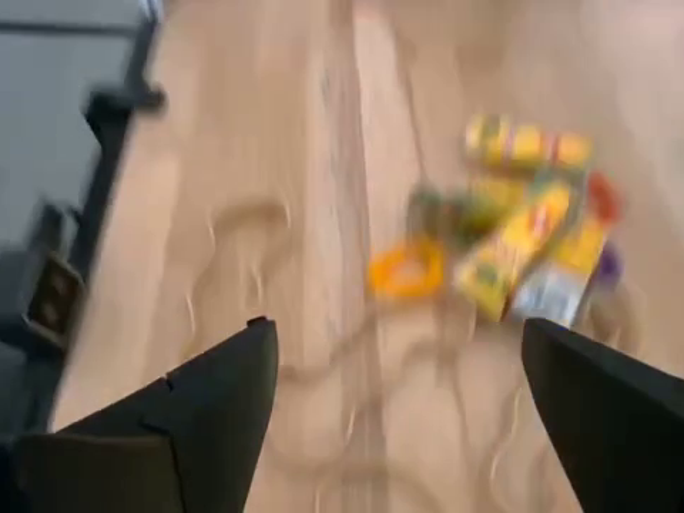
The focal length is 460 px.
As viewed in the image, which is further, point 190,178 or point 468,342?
point 190,178

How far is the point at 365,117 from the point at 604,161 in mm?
201

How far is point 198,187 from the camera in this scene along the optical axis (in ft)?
1.11

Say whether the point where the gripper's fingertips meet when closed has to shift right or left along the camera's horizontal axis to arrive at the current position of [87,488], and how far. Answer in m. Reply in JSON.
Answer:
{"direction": "left", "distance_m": 0.038}

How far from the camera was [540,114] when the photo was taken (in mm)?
398

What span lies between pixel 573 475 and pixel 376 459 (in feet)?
0.59

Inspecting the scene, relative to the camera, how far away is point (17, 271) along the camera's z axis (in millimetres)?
240

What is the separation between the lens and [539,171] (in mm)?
348

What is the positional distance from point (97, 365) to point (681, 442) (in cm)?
28.1

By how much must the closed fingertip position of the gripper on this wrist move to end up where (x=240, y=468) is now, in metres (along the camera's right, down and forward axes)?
(-0.032, 0.019, -0.026)

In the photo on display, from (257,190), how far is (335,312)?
11.2cm

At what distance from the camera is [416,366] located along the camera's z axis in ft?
0.91

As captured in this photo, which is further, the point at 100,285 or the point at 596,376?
the point at 100,285

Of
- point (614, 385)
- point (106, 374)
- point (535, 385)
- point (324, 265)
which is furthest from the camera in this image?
point (324, 265)

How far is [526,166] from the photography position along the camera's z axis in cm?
35.1

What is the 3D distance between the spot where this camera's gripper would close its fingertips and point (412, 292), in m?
0.20

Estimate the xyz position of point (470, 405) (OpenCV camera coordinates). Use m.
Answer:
(0.075, 0.087, 0.266)

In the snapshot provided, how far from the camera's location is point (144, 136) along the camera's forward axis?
1.184 ft

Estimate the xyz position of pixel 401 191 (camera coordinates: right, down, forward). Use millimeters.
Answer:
(45, -48, 345)

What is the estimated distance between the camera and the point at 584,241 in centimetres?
29.2

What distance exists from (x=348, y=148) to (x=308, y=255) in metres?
0.10

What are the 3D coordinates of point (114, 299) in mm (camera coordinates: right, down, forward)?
(-141, 27, 289)

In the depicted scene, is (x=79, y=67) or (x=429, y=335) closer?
(x=429, y=335)

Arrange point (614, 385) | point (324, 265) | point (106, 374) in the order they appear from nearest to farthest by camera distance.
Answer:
1. point (614, 385)
2. point (106, 374)
3. point (324, 265)

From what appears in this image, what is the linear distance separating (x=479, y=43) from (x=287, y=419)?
1.281ft

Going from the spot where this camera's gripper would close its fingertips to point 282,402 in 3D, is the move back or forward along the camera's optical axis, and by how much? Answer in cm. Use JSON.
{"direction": "forward", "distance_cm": 15.3}

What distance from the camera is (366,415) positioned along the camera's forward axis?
0.854 feet
